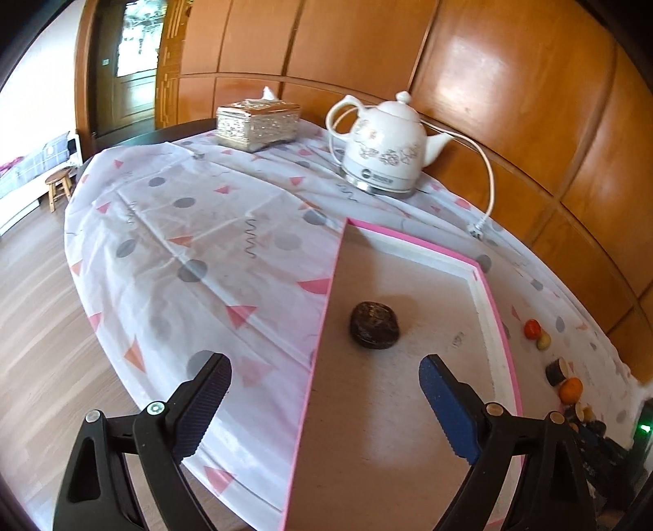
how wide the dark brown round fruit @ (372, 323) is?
roughly 1.6 inches

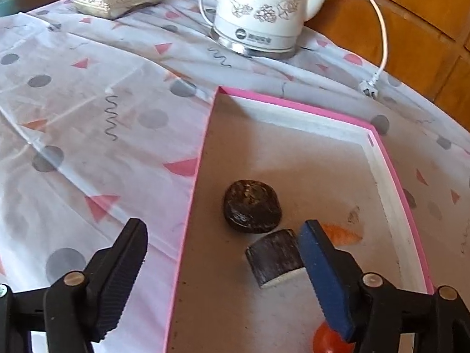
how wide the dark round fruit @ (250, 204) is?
roughly 1.6 inches

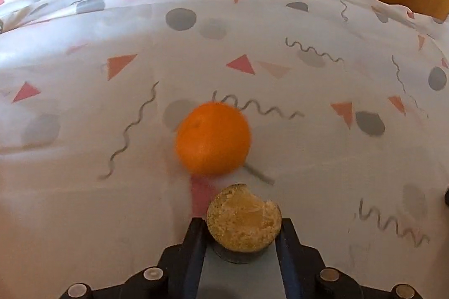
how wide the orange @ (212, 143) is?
roughly 1.5 inches

